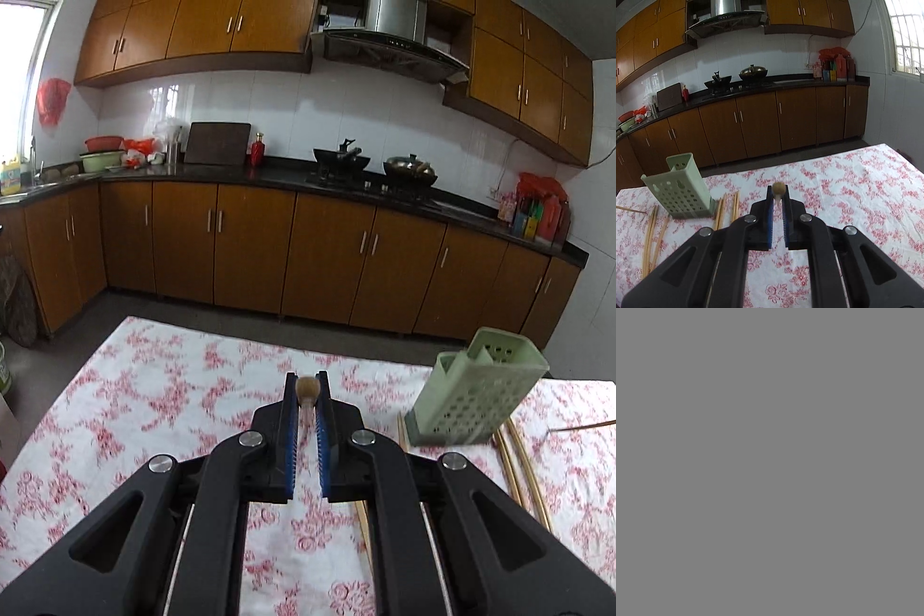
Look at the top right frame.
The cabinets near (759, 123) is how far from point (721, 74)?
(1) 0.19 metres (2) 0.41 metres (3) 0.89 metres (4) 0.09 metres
(3)
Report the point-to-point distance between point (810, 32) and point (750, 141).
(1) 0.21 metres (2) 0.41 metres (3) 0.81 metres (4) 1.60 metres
(4)
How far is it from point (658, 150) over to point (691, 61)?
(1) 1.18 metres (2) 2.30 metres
(1)
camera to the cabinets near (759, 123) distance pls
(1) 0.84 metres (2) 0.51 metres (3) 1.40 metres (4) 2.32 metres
(3)
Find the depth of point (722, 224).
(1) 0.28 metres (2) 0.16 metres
(1)
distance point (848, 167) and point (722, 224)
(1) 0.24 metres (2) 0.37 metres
(2)
